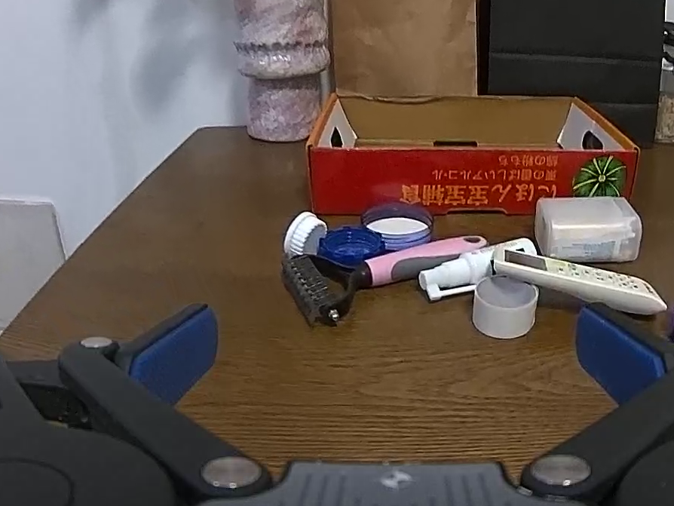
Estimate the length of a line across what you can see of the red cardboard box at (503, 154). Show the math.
Actual span ≈ 33.0 cm
Endpoints: (307, 154), (638, 154)
Apparent span = 638 - 307 = 331 px
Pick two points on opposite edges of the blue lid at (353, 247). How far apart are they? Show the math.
Actual span ≈ 5.4 cm
Endpoints: (318, 247), (384, 247)
Apparent span = 384 - 318 = 66 px
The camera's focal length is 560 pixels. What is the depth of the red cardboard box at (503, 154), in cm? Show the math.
Depth = focal length * actual span / apparent span = 560 * 33.0 / 331 = 55.8 cm
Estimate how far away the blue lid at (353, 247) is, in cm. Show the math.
Depth = focal length * actual span / apparent span = 560 * 5.4 / 66 = 45.8 cm
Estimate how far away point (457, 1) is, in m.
0.77
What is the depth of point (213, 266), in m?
0.46
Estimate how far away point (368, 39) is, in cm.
79.2
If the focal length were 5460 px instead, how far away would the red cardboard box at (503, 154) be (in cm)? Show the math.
Depth = focal length * actual span / apparent span = 5460 * 33.0 / 331 = 544.4 cm
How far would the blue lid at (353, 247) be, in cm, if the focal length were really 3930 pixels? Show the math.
Depth = focal length * actual span / apparent span = 3930 * 5.4 / 66 = 321.5 cm
